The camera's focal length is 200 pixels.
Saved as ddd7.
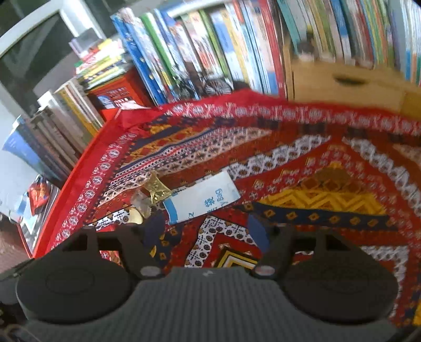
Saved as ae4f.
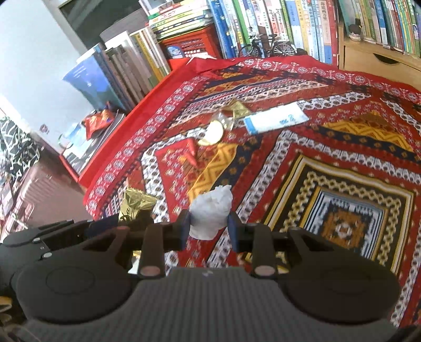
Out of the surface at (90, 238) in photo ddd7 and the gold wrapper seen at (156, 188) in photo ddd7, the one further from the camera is the gold wrapper seen at (156, 188) in photo ddd7.
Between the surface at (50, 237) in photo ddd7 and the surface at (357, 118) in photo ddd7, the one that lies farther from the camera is the surface at (50, 237) in photo ddd7.
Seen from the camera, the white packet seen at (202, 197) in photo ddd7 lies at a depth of 12.3in.
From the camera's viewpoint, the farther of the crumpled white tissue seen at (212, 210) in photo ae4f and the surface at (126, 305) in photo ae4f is the crumpled white tissue seen at (212, 210) in photo ae4f.
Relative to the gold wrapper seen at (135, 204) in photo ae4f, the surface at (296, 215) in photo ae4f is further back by 2.6in.
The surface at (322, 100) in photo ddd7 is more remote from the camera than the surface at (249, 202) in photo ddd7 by 1.7in.
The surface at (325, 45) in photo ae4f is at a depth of 15.1in.
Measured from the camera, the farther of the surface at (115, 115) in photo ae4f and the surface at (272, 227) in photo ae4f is the surface at (115, 115) in photo ae4f.
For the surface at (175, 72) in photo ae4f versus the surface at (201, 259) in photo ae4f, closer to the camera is the surface at (201, 259) in photo ae4f.
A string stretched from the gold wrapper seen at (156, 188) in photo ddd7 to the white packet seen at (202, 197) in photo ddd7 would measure 3.3in.
